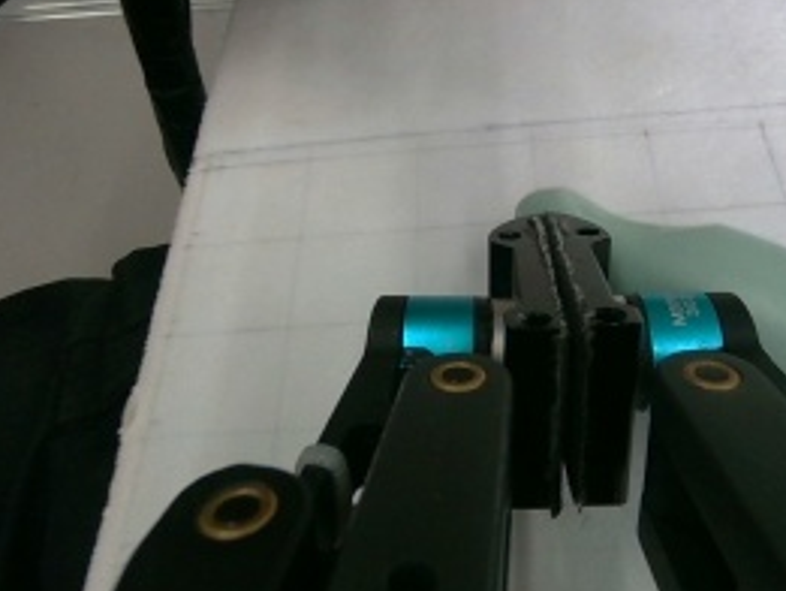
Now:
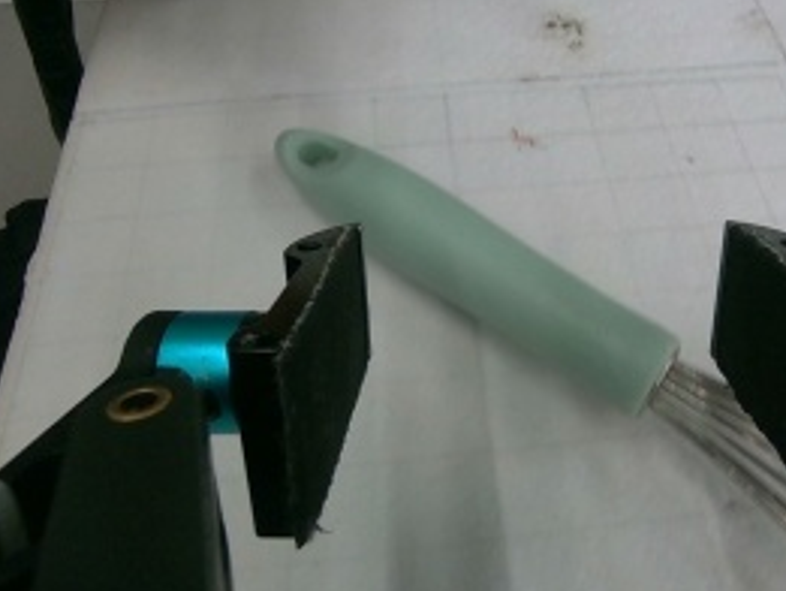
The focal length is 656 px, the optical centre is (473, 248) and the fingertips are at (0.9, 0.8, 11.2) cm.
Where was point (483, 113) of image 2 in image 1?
out of view
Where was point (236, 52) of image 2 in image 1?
[418, 62]
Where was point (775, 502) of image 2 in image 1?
out of view
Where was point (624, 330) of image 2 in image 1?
out of view
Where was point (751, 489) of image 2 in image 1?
out of view
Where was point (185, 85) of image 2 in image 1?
[350, 112]
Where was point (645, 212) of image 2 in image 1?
out of view
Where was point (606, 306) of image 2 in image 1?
out of view
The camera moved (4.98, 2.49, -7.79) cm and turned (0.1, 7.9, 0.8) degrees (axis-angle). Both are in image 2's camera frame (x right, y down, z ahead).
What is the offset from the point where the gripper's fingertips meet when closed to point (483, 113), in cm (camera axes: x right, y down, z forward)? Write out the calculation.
In image 1: out of view, so can't triangulate
Depth by eye ≈ 21.7 cm
Right of the camera = (x − centre x) × depth ÷ focal length = (483 − 473) × 21.7 ÷ 656 = 0.3 cm
Down from the camera = (y − centre y) × depth ÷ focal length = (113 − 248) × 21.7 ÷ 656 = -4.5 cm
Offset = (right, down, depth) − fingertips = (0.3, -4.5, 21.7) − (0.9, 0.8, 11.2) = (-0.6, -5.3, 10.5) cm
Between the fingers? no
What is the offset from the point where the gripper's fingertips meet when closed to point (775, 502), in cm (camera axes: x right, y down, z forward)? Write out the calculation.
In image 1: out of view, so can't triangulate
Depth by eye ≈ 15.3 cm
Right of the camera = (x − centre x) × depth ÷ focal length = (775 − 473) × 15.3 ÷ 656 = 7.0 cm
Down from the camera = (y − centre y) × depth ÷ focal length = (502 − 248) × 15.3 ÷ 656 = 5.9 cm
Offset = (right, down, depth) − fingertips = (7.0, 5.9, 15.3) − (0.9, 0.8, 11.2) = (6.1, 5.1, 4.1) cm
Between the fingers? no
